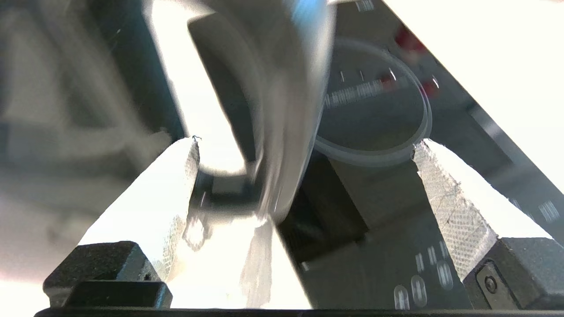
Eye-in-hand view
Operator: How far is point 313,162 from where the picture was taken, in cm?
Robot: 29.0 cm
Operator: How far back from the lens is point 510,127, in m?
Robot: 0.375 m
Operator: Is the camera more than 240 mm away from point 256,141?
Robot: yes
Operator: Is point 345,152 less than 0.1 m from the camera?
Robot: no
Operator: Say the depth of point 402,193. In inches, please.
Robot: 11.4 in
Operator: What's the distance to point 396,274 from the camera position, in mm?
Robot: 250 mm
